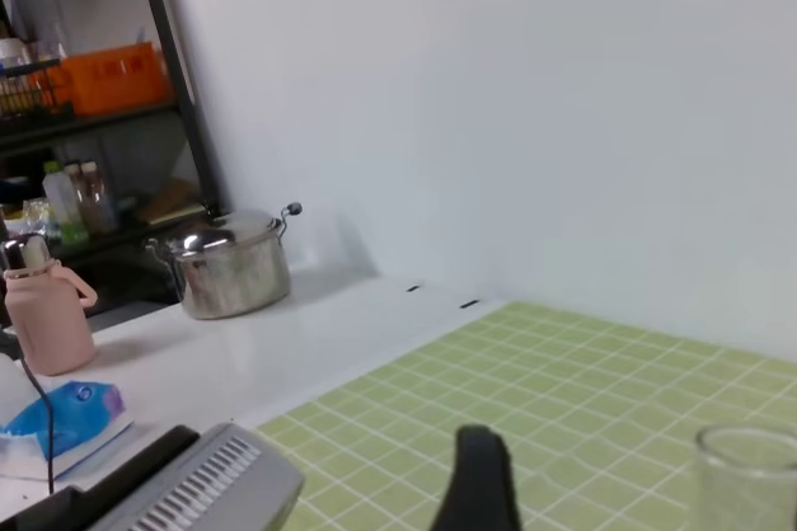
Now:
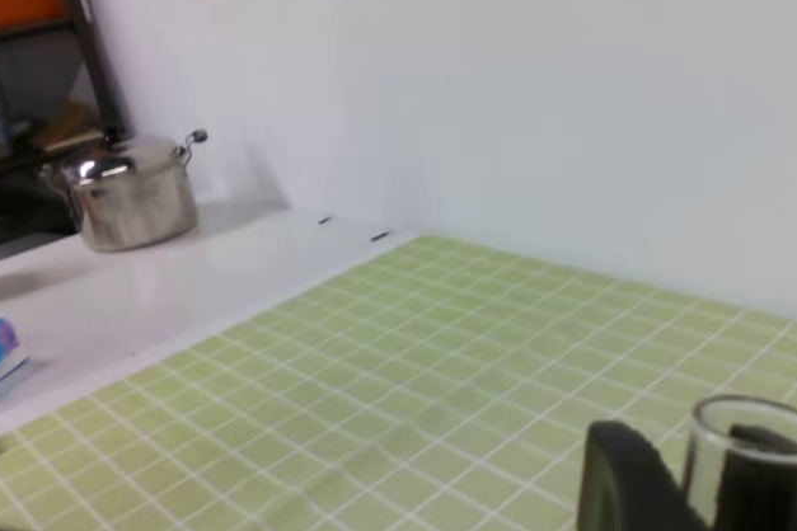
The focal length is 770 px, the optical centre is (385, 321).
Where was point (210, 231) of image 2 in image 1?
[302, 299]
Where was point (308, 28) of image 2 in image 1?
[400, 105]
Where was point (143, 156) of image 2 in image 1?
[241, 229]
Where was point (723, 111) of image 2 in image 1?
out of view
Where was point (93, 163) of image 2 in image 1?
[196, 236]
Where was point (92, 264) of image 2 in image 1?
[191, 332]
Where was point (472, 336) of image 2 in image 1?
[569, 405]
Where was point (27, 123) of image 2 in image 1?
[133, 199]
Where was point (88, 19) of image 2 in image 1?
[192, 101]
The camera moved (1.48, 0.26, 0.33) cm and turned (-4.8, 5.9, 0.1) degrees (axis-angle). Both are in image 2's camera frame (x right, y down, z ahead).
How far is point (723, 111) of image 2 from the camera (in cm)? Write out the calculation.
In image 1: out of view, so can't triangulate
Depth by eye ≈ 72.6 cm
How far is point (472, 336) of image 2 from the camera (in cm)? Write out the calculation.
In image 1: (569, 405)
Lens distortion: small
With the camera's turn undone = (569, 405) rotated by (4.8, -5.9, -0.1) degrees = (486, 339)
Parallax in x = 486 - 472 = 14 px
Pixels from centre = 486 - 385 = 101 px
Depth = (focal length · move right - pixels from centre · move ahead) / parallax = (770 · 1.48 - 101 · 0.33) / 14 = (1139.6 - 33.33) / 14 = 1106.27 / 14 = 79.0 cm
